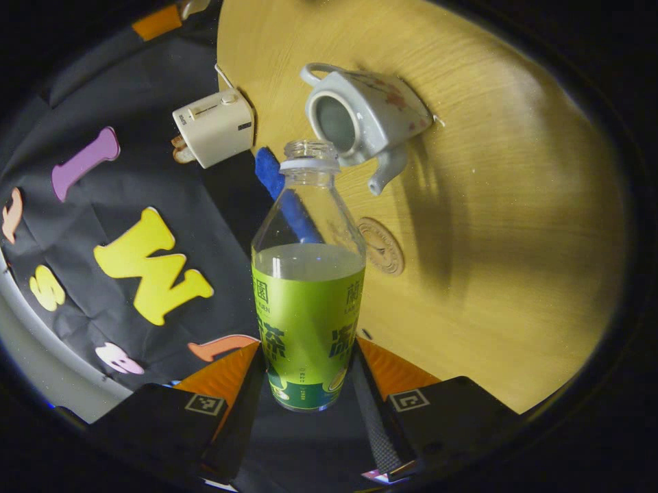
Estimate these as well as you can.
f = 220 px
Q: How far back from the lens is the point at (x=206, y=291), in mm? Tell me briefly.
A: 550 mm, roughly.
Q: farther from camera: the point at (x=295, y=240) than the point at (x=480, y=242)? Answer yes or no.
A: no
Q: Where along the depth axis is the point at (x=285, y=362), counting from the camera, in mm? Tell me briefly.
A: 101 mm, roughly.
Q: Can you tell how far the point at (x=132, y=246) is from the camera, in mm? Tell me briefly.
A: It's about 446 mm away.
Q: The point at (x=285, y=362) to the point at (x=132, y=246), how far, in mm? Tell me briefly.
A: Close to 647 mm.
